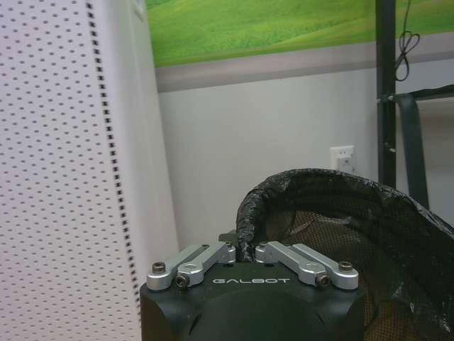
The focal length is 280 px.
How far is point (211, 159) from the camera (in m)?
1.02
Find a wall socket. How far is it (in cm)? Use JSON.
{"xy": [342, 155], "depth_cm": 98.7}
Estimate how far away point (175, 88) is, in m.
0.98
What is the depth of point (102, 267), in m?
0.51
